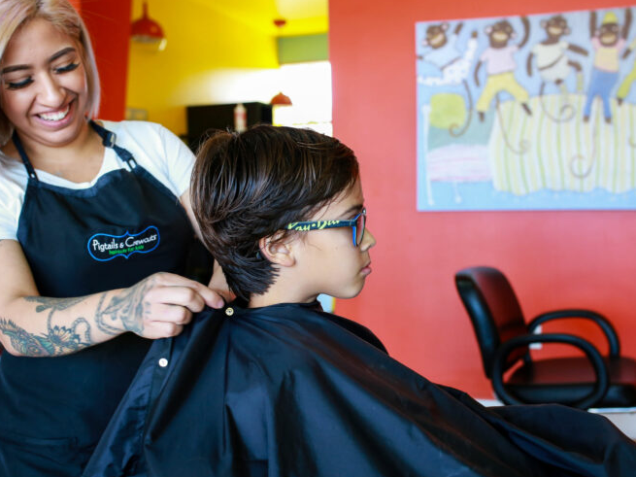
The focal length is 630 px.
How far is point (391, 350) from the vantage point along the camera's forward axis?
3292mm

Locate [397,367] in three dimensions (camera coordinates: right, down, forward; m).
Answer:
(0.14, 0.23, 1.15)

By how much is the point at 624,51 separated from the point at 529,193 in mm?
744

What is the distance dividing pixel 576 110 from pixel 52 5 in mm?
2425

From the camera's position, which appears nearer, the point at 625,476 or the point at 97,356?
the point at 625,476

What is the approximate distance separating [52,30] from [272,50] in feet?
26.2

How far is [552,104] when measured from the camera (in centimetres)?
295

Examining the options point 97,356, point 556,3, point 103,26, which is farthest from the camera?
point 103,26

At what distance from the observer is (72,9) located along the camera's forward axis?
126 centimetres

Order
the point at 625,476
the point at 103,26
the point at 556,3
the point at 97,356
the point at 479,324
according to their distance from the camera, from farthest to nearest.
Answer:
the point at 103,26 → the point at 556,3 → the point at 479,324 → the point at 97,356 → the point at 625,476

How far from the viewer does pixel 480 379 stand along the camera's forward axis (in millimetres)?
3204

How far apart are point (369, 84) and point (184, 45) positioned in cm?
399

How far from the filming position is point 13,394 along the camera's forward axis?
124 centimetres

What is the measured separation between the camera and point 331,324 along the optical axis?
1.19 metres

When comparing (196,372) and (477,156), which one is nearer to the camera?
(196,372)

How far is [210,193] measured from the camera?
1174 mm

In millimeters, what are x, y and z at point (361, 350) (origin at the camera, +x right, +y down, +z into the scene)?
(80, 206, 1162)

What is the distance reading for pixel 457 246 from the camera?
3.14m

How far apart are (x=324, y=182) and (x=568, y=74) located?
7.20 ft

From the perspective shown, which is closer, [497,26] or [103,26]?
[497,26]

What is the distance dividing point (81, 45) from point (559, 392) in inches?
75.2

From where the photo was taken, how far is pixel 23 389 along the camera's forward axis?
124 cm

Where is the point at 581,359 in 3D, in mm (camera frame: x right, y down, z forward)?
(1075, 496, 2598)
